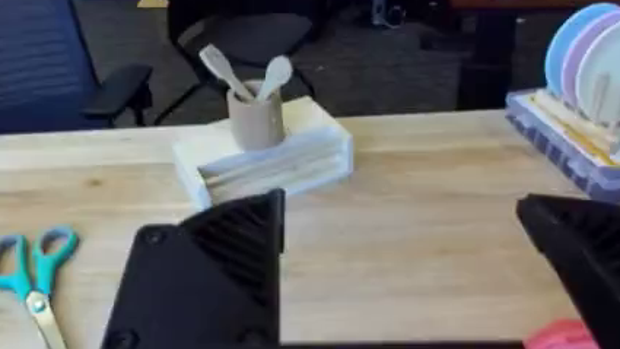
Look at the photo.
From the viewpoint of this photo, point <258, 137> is 22 in away.
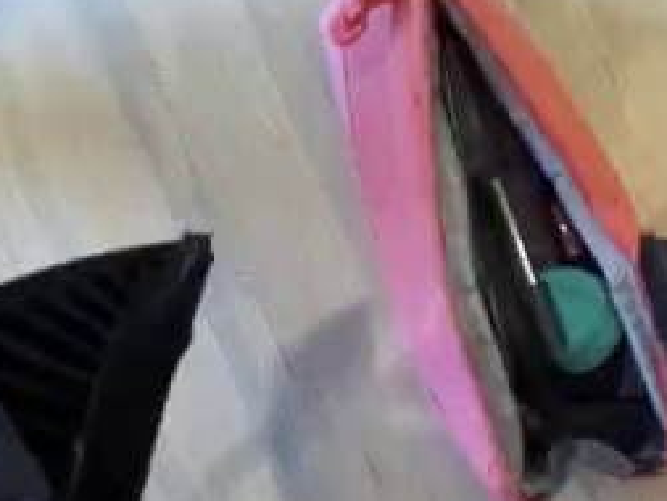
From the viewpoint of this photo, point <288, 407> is 16 in away.
